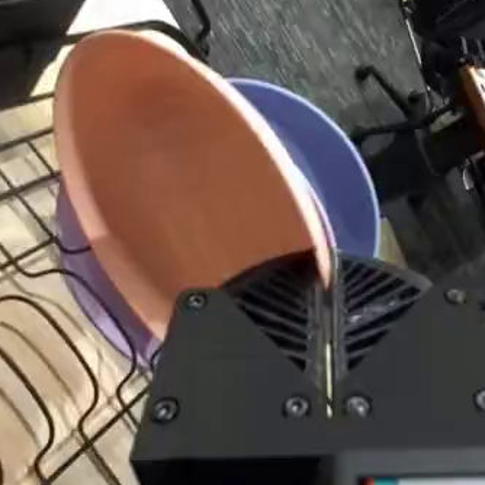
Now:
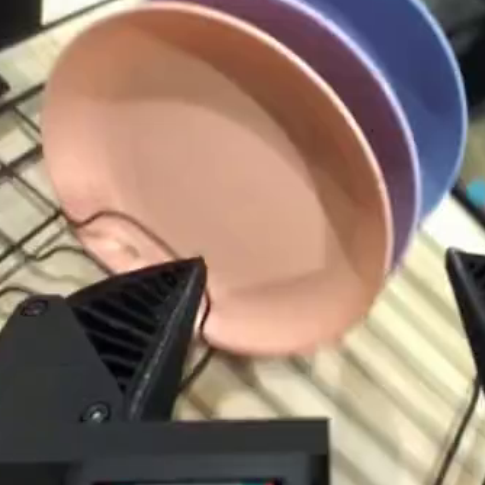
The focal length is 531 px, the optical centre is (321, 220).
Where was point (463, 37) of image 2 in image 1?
[380, 140]
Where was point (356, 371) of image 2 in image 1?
hidden
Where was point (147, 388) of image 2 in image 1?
on the gripper
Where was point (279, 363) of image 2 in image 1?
hidden
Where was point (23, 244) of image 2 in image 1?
out of view
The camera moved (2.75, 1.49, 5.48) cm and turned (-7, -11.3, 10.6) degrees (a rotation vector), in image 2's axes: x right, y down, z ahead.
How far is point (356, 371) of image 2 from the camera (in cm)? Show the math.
In image 1: hidden, so can't triangulate
Estimated depth ≈ 33.9 cm
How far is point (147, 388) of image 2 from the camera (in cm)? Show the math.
In image 1: it moves with the camera, so can't triangulate
Estimated depth ≈ 13.0 cm
